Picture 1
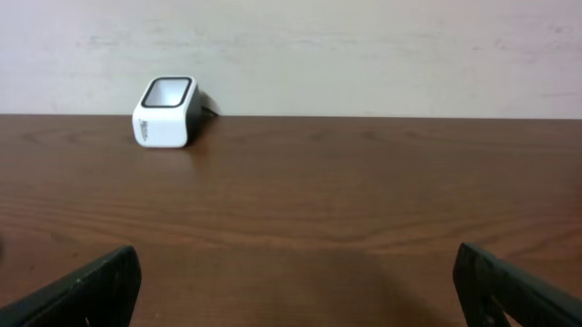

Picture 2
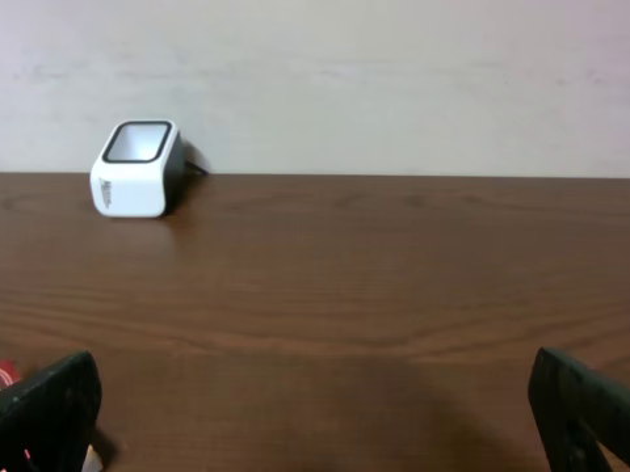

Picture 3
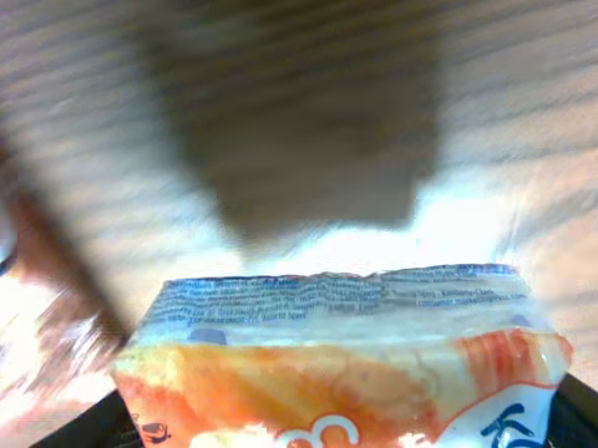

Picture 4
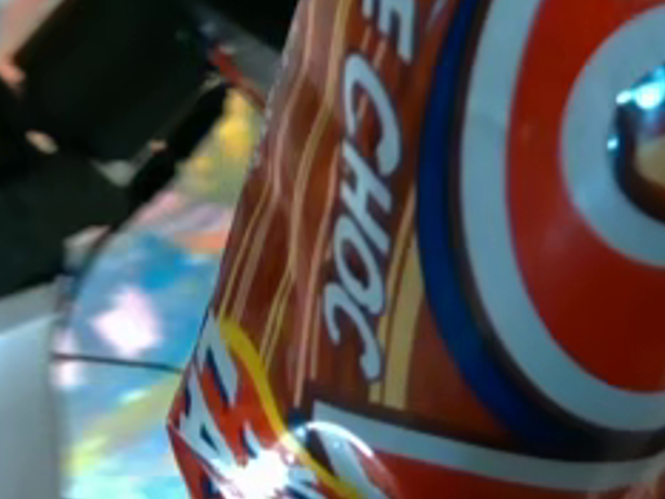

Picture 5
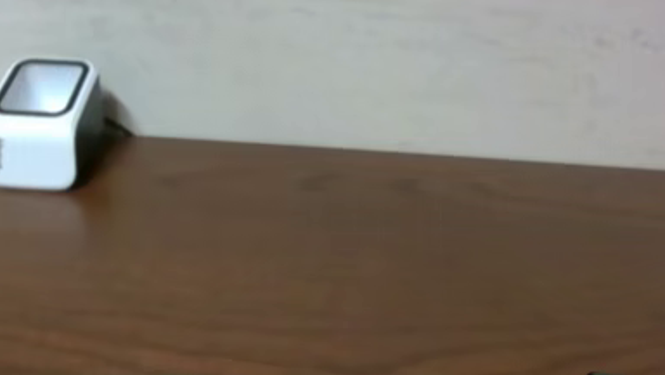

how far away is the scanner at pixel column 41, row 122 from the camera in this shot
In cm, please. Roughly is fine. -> about 46 centimeters
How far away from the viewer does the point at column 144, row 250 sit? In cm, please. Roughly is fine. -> about 43 centimeters
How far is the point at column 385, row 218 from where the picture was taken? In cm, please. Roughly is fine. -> about 51 centimeters
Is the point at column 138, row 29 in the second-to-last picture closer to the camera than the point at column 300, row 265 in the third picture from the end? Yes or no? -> no
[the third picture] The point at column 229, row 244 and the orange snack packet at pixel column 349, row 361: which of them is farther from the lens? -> the point at column 229, row 244
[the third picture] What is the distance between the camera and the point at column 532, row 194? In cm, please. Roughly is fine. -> about 11 centimeters
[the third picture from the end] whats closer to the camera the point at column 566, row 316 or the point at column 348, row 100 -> the point at column 348, row 100
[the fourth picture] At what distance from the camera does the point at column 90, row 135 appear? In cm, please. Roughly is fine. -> about 35 centimeters
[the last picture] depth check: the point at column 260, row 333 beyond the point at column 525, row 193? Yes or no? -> no
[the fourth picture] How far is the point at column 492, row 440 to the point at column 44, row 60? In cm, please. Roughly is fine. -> about 32 centimeters
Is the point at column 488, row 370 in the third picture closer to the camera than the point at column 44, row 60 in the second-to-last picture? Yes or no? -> yes
